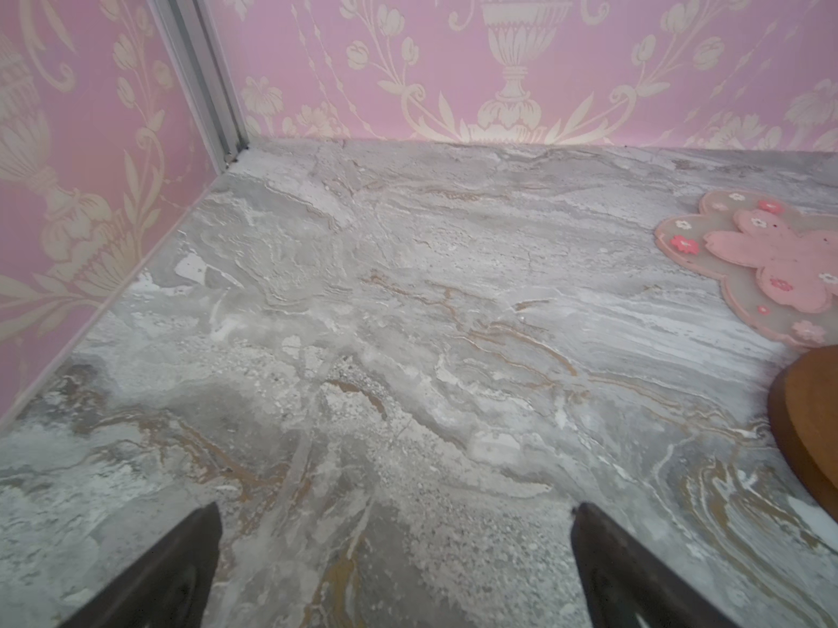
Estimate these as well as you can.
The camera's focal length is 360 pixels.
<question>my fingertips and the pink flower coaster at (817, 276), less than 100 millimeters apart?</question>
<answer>Nope.</answer>
